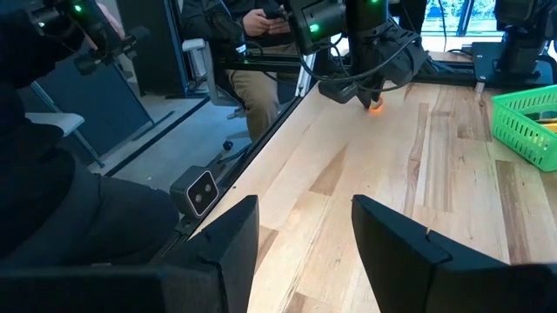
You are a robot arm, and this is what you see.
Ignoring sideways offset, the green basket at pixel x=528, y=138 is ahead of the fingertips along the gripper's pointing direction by 24 centimeters.
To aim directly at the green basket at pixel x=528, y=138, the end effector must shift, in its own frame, down.
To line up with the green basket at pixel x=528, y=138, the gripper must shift right.
